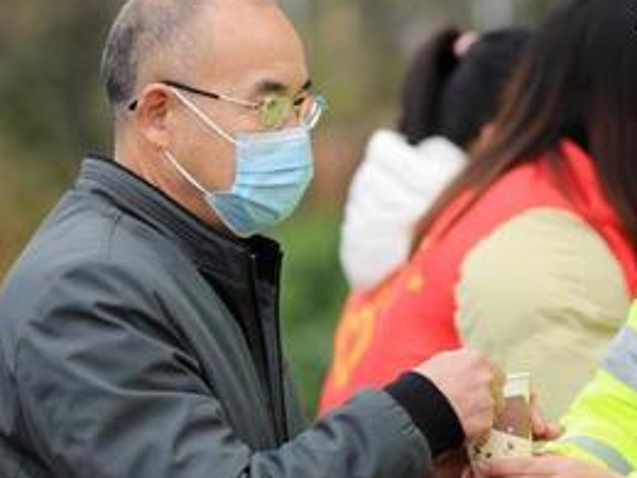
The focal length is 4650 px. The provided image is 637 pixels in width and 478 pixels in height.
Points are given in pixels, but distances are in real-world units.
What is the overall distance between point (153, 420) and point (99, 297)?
8.2 inches

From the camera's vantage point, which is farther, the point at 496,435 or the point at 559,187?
the point at 559,187

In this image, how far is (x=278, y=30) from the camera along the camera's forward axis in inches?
253

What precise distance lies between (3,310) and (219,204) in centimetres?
45

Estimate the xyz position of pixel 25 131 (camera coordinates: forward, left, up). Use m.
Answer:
(58.70, 3.69, 1.36)

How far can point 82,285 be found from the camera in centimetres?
596

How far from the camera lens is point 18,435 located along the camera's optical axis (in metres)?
6.02

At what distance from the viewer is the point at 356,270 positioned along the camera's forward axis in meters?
10.2

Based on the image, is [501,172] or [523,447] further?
[501,172]

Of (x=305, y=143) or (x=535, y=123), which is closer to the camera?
(x=305, y=143)

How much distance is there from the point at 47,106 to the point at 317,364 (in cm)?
3582

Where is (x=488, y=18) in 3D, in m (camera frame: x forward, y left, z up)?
(77.72, -2.85, 3.69)

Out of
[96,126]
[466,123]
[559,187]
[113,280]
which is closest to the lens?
[113,280]

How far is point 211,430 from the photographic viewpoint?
5879 millimetres

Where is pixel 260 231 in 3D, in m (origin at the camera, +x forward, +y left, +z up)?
(6.58, 0.08, 0.01)

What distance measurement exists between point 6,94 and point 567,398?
168 feet

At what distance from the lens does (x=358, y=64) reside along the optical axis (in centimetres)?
6450

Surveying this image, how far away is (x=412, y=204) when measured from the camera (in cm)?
999

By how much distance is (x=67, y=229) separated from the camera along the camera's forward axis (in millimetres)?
6209

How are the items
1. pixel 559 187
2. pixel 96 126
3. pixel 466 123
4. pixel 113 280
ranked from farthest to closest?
1. pixel 96 126
2. pixel 466 123
3. pixel 559 187
4. pixel 113 280

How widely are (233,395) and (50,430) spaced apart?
43cm

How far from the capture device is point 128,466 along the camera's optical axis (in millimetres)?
5763

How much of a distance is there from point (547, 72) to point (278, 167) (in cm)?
218
